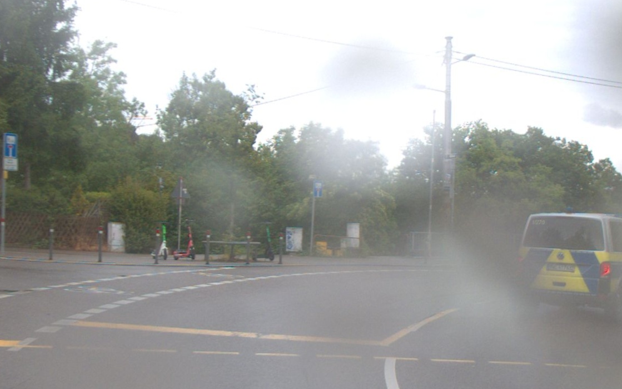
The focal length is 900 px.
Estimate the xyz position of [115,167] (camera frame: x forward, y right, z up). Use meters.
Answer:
(48.41, -10.60, 1.38)

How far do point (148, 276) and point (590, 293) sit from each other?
973 centimetres

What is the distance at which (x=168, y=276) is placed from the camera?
20.8 m

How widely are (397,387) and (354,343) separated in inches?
122

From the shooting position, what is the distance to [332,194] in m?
38.6

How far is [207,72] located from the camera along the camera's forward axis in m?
58.4

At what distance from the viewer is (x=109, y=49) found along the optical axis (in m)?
56.8

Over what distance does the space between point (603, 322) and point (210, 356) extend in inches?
342

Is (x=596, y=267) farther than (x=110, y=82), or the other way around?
(x=110, y=82)

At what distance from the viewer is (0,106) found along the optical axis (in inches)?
1256

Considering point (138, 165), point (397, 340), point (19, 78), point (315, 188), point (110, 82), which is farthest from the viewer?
point (110, 82)

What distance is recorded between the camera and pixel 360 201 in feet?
131

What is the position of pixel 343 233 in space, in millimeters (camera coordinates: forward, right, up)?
(40167, 1434, -1658)

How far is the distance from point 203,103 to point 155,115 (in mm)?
7795

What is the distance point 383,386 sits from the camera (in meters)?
8.78

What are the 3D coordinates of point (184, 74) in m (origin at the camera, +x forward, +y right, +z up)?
(56.75, -7.98, 7.23)

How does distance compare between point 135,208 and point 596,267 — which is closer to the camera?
point 596,267

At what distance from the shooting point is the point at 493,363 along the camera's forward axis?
35.5 feet

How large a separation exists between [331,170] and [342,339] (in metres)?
28.8

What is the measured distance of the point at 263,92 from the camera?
98.2ft

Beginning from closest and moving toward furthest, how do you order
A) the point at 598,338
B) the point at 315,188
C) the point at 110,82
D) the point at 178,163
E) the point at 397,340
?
the point at 397,340
the point at 598,338
the point at 315,188
the point at 178,163
the point at 110,82

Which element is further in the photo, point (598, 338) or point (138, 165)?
point (138, 165)

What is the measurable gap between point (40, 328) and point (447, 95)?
103ft
